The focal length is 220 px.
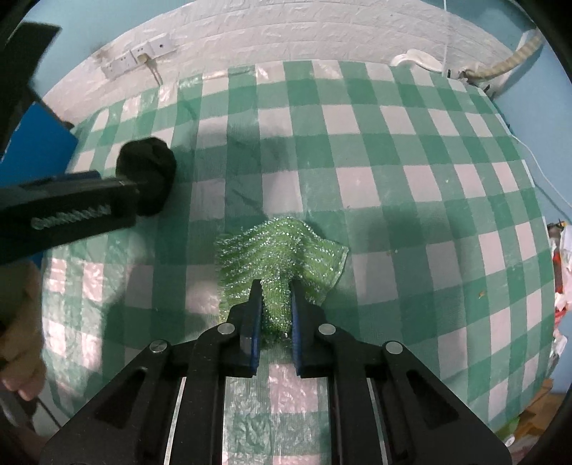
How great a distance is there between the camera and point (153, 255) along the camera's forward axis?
0.518 ft

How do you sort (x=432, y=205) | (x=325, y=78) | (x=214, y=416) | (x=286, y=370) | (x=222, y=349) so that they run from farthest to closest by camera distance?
(x=325, y=78) → (x=432, y=205) → (x=286, y=370) → (x=222, y=349) → (x=214, y=416)

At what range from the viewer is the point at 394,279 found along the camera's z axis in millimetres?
136

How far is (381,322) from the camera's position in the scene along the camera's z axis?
12.7 cm

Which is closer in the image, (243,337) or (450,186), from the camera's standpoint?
(243,337)

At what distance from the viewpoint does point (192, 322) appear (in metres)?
0.139

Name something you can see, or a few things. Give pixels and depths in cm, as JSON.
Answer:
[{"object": "checked tablecloth", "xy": [393, 172], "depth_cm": 16.0}, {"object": "glittery green scrub cloth", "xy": [282, 258], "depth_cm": 13.5}]

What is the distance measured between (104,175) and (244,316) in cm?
22.2

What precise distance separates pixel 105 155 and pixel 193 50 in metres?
0.632

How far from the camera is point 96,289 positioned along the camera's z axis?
148mm

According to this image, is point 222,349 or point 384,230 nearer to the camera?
point 222,349

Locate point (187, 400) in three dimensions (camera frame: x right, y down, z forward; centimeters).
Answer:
(-2.5, 4.6, 4.4)

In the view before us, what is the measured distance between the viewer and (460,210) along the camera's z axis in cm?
14.0

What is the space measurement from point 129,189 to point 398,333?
178mm

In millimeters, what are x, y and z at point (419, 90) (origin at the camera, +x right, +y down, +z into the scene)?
(159, -158, 170)

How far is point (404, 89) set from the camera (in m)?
0.173

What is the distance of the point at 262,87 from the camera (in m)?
0.188

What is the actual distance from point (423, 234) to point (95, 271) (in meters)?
0.282
